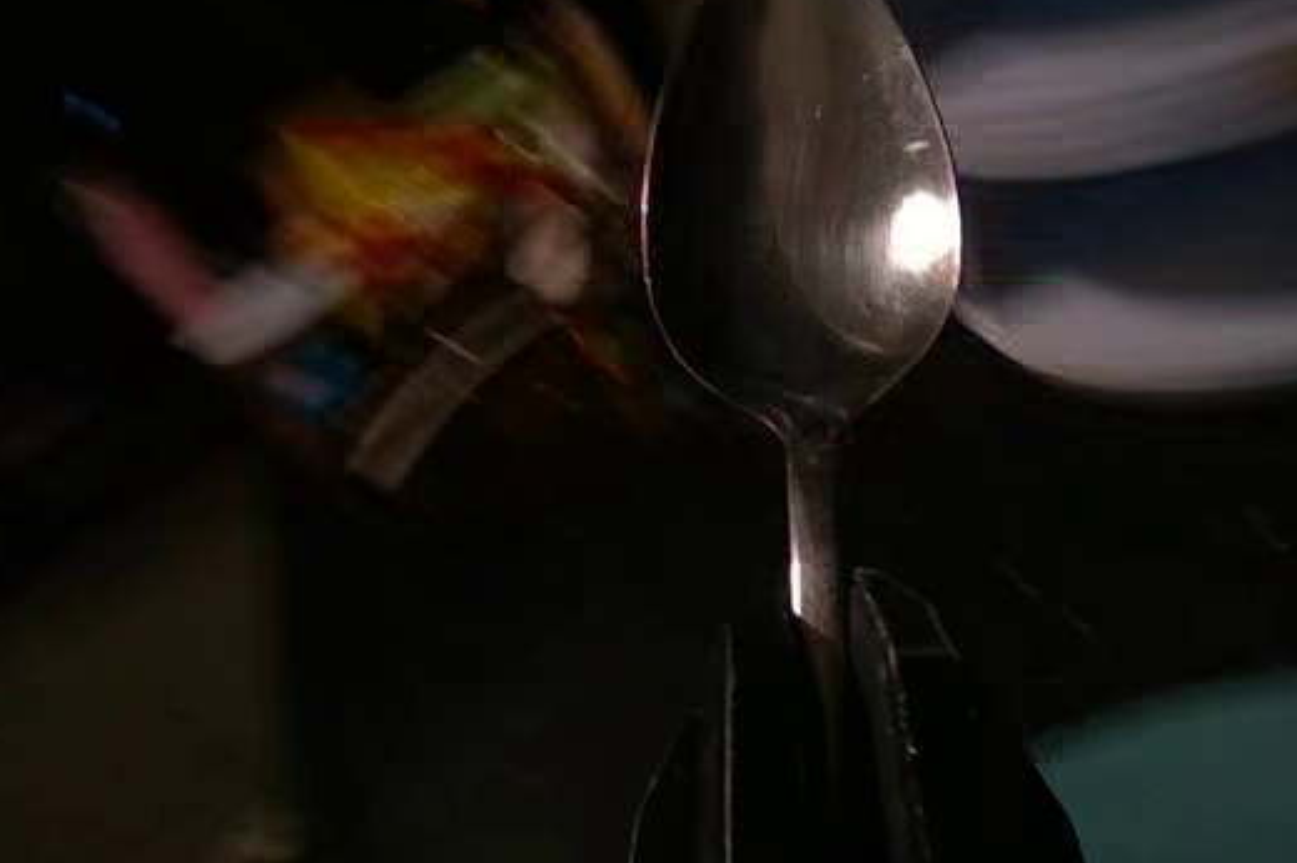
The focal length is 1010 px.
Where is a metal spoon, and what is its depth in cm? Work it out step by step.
Location: (799, 185)
Opposite edges: (672, 344), (929, 344)
Size in the image = 929 - 672 = 257 px
Actual size: about 3.3 cm
Depth = focal length * actual size / size in the image = 1010 * 3.3 / 257 = 13.0 cm
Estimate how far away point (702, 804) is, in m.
0.073
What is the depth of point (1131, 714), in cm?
27.3
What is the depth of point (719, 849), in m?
0.068
